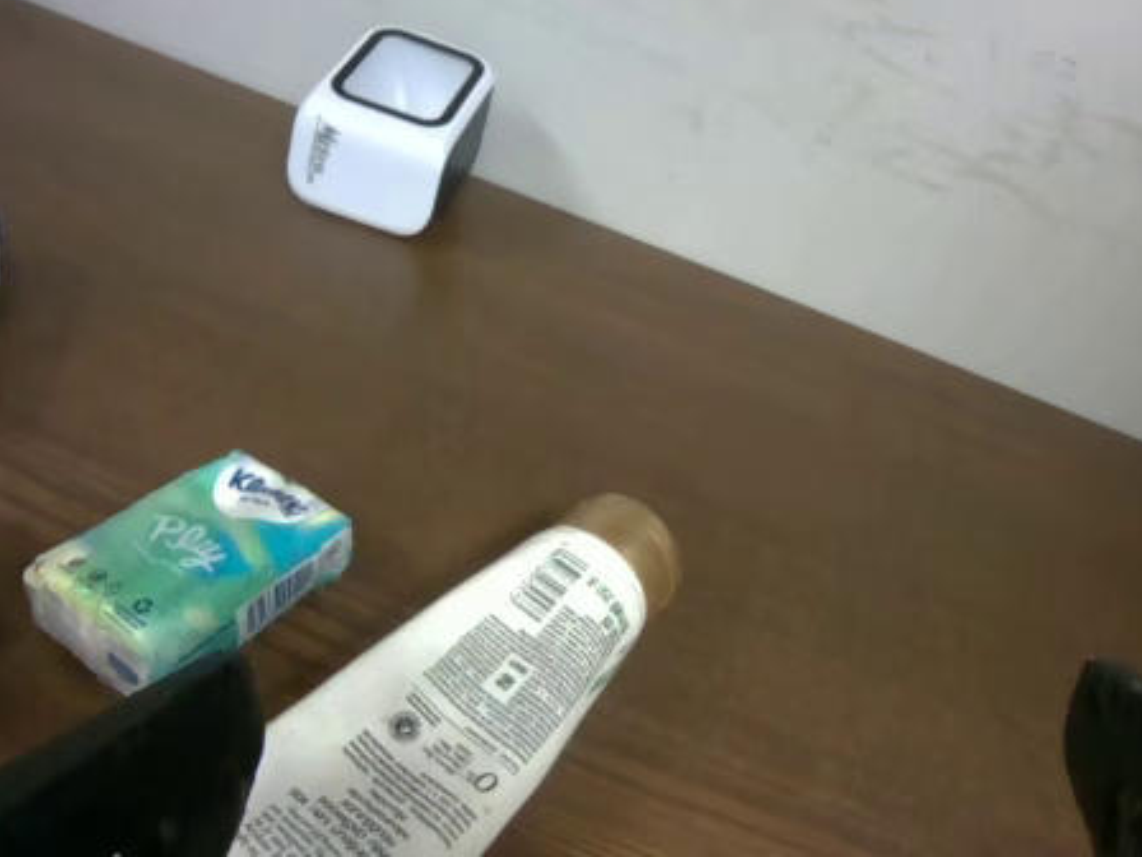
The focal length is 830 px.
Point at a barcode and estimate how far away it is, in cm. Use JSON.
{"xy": [551, 595], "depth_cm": 25.2}
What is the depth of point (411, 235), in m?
0.509
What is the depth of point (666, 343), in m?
0.503
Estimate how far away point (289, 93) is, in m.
0.623
